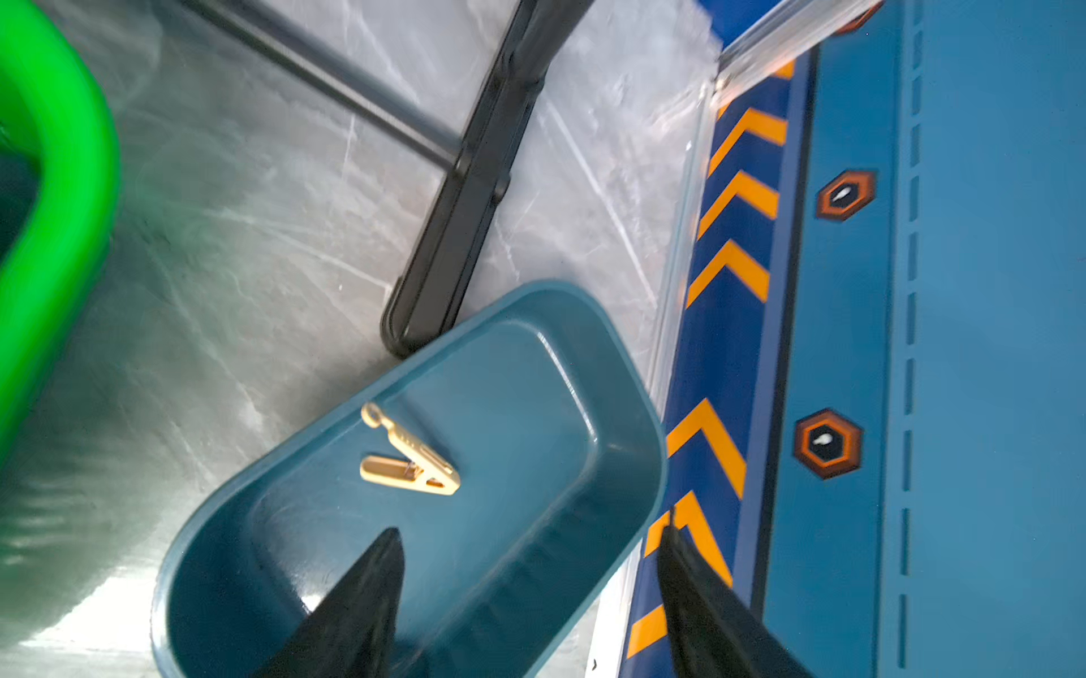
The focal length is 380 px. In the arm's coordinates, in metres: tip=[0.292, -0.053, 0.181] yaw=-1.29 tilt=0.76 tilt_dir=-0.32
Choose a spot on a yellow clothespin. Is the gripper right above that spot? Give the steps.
Yellow clothespin: at (412, 461)
Where the gripper would land: (414, 453)
Gap right in the picture ~ 0.000 m
Gap up in the picture ~ -0.006 m
Picture right, in the arm's axes = (cos(yaw), sin(yaw)) = (cos(-1.29), sin(-1.29)) = (0.277, -0.961)
Picture up, in the arm's axes = (-sin(yaw), cos(yaw)) = (0.961, 0.277)
Move = gap right * picture right + gap up * picture up = 0.000 * (0.277, -0.961) + (-0.006) * (0.961, 0.277) = (-0.006, -0.002) m
New position = tip + move = (0.292, -0.053) + (-0.006, -0.002) = (0.286, -0.055) m
Distance to move = sqrt((-0.006)**2 + (-0.002)**2) = 0.006 m
Lined up (within 0.02 m)? 0.006 < 0.02, so yes
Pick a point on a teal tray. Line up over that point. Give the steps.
Teal tray: at (528, 365)
Where the gripper would land: (414, 453)
Gap right in the picture ~ 0.082 m
Gap up in the picture ~ 0.052 m
Picture right, in the arm's axes = (cos(yaw), sin(yaw)) = (cos(-1.29), sin(-1.29)) = (0.277, -0.961)
Picture up, in the arm's axes = (-sin(yaw), cos(yaw)) = (0.961, 0.277)
Move = gap right * picture right + gap up * picture up = 0.082 * (0.277, -0.961) + 0.052 * (0.961, 0.277) = (0.073, -0.064) m
New position = tip + move = (0.292, -0.053) + (0.073, -0.064) = (0.365, -0.117) m
Distance to move = sqrt(0.073**2 + (-0.064)**2) = 0.097 m
Already lined up (within 0.02 m)? 0.097 >= 0.02, so no
